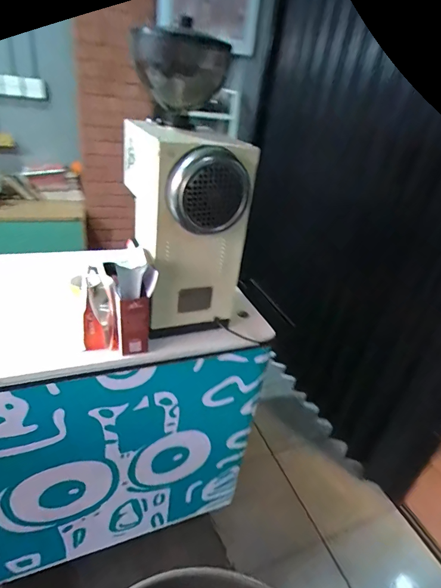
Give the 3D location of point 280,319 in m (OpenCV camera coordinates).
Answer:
(0.291, 0.122, 1.730)

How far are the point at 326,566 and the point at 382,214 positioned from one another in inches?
53.01

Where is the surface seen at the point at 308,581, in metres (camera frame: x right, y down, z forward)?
(0.318, 1.038, 1.300)

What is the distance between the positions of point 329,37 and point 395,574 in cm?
200.4

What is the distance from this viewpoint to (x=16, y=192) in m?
1.730

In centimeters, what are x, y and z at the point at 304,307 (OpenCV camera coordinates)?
(39.7, 6.4, 170.4)

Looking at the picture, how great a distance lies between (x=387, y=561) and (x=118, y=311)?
1.380 meters

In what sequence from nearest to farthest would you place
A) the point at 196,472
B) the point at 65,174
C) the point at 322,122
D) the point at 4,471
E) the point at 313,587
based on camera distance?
the point at 4,471, the point at 196,472, the point at 313,587, the point at 322,122, the point at 65,174

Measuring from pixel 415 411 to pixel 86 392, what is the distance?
1.164m

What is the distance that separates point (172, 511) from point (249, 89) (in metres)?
1.834

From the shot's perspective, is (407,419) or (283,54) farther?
(283,54)

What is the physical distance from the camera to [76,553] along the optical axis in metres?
1.077

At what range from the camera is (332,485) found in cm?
154.5

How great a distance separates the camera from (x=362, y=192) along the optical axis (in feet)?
5.001

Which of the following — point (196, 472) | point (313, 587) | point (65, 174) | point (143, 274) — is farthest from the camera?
point (65, 174)

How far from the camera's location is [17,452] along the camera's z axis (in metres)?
0.802

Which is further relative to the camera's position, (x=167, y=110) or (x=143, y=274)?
(x=167, y=110)

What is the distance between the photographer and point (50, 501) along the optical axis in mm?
933

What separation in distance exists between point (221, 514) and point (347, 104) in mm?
1747

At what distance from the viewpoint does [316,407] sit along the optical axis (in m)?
1.761

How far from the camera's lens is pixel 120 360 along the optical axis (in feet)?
2.616

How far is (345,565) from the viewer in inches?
52.07

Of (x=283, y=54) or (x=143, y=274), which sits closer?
(x=143, y=274)
